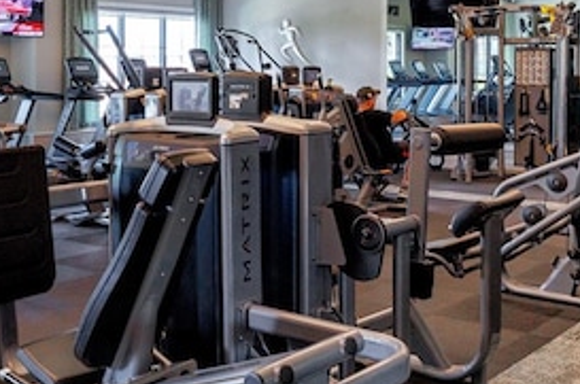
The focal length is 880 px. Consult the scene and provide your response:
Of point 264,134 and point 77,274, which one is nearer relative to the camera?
point 264,134

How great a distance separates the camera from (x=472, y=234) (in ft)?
13.8

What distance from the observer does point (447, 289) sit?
544 centimetres

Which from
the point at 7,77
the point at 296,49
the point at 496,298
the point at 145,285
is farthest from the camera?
the point at 296,49

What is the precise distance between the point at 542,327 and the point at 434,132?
1466 millimetres

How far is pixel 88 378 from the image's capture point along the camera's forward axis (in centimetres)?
274

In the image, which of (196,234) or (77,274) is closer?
(196,234)

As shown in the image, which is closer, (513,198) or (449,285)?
(513,198)

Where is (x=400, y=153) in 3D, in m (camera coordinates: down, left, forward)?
(-0.32, -0.91, 7.30)

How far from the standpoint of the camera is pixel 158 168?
2.44m

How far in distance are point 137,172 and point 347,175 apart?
4250 millimetres

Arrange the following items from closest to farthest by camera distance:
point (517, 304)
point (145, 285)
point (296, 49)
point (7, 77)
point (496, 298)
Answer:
point (145, 285) < point (496, 298) < point (517, 304) < point (7, 77) < point (296, 49)

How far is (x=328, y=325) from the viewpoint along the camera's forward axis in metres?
2.40

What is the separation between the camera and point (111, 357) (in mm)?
2655

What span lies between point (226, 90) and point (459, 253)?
5.28ft

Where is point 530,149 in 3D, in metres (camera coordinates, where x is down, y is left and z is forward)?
(-0.49, -2.72, 10.07)

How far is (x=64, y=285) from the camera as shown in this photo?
5500mm

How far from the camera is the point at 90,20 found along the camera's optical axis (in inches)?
455

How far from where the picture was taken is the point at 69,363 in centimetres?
279

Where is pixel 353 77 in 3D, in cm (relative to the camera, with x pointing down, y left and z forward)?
(-165, -91, 1252)

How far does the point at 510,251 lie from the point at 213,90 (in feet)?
8.10

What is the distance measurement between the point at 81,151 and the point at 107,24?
5226 mm

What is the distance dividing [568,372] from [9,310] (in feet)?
7.95
